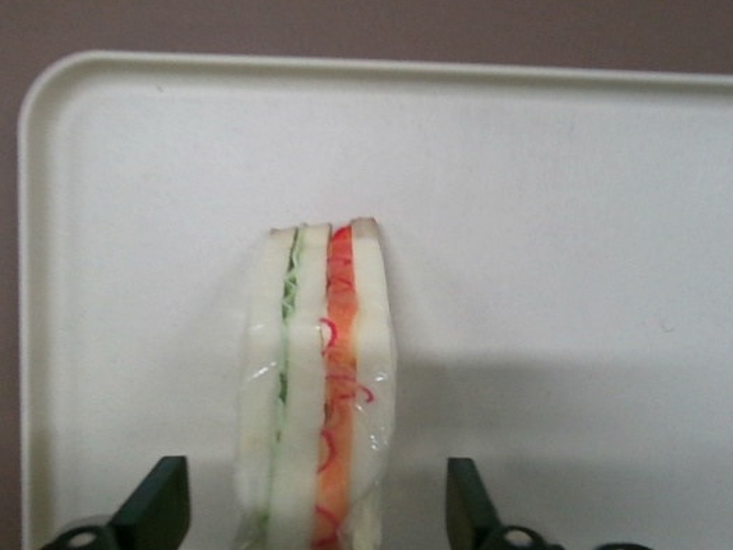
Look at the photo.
Q: how far is it the sandwich at pixel column 317, row 420 to pixel column 669, row 157
Give it in inches. Return JSON.
A: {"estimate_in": 7.6}
Q: I'm trying to figure out if the tray at pixel column 581, row 210 or the sandwich at pixel column 317, row 420 is closer to the camera. Which? Return JSON.
A: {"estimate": "sandwich"}
Q: Which object lies further away from the lens, pixel column 292, row 254 or pixel column 669, row 157? Return JSON.
A: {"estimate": "pixel column 669, row 157"}
Q: i need the depth for pixel column 77, row 330
Give it in inches. Return JSON.
A: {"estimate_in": 9.2}
